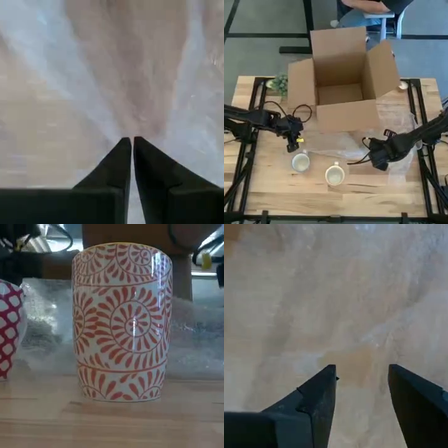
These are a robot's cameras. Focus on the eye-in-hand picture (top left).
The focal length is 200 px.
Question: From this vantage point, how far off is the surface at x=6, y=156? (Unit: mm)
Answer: 156mm

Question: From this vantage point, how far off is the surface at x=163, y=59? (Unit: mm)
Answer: 162mm

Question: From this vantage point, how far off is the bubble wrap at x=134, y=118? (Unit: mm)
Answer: 165mm

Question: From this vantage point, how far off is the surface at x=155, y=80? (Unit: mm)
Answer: 163mm

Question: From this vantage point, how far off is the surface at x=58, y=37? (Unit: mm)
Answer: 149mm

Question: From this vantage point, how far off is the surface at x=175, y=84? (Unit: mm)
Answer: 166mm

